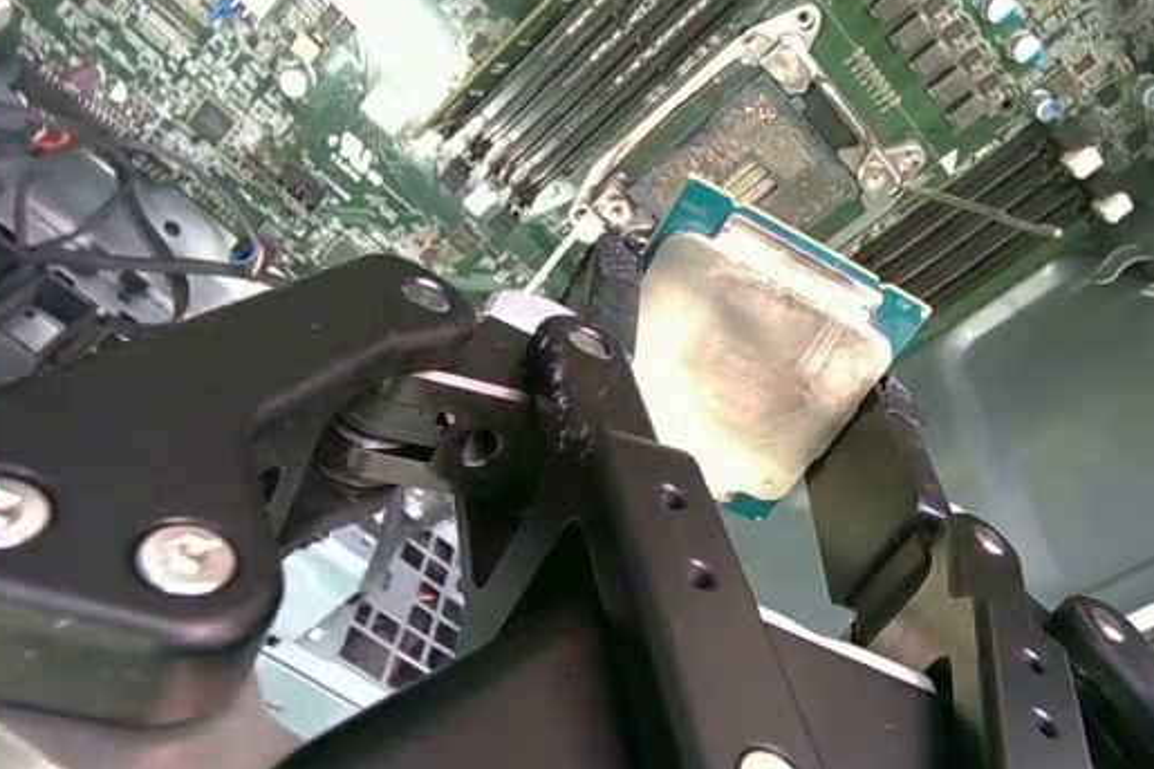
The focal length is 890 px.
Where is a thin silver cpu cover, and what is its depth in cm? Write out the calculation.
Pixel: (769, 335)
Endpoints: (641, 290), (849, 419)
Apparent size = √((849 − 641)² + (419 − 290)²) = 245 px
Real size ≈ 4.1 cm
Depth = focal length × real size / apparent size = 890 × 4.1 / 245 = 14.9 cm
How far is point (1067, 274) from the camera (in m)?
0.30
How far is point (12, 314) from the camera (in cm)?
25.3
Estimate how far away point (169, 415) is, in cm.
6.9
